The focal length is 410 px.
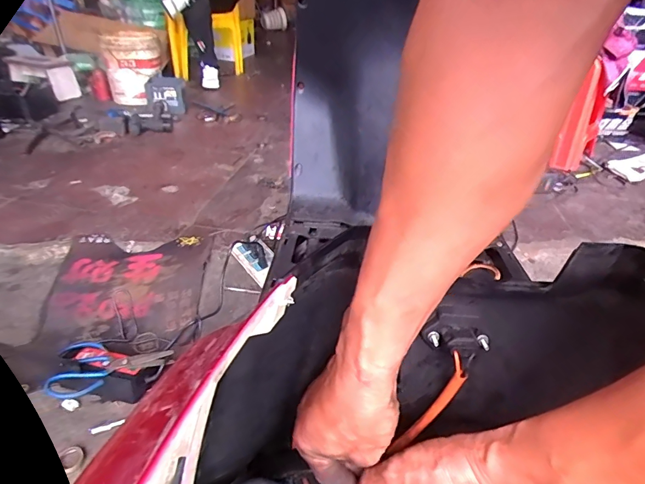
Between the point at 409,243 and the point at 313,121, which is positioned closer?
the point at 409,243

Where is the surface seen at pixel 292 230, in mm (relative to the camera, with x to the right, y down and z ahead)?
(-52, -20, 717)

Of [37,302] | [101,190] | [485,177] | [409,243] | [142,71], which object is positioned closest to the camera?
[485,177]

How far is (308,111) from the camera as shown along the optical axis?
2.407ft

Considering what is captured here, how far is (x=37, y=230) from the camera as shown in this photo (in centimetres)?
117.2

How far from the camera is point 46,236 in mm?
1151

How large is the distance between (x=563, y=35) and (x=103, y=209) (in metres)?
1.363

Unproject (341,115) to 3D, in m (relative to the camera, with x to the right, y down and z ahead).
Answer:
(0.032, -0.210, 0.686)

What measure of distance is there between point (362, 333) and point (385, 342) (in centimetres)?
1.5

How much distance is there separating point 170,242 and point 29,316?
1.171 feet

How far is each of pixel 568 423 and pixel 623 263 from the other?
0.410ft

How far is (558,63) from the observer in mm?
169

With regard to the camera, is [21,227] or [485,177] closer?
[485,177]

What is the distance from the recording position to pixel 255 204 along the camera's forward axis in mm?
1332

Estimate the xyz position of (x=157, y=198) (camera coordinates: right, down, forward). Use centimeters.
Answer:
(-53.9, -14.0, 134.2)

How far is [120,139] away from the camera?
1733 millimetres

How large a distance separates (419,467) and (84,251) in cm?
109.8

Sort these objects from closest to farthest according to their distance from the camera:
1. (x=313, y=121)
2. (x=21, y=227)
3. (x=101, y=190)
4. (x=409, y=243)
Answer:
(x=409, y=243) < (x=313, y=121) < (x=21, y=227) < (x=101, y=190)

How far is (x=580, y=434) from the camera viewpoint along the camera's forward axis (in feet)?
0.685

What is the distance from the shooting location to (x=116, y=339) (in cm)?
91.9

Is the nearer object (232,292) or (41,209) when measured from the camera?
(232,292)

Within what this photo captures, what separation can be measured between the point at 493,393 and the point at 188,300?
822 millimetres

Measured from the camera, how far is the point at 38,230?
1.171 metres
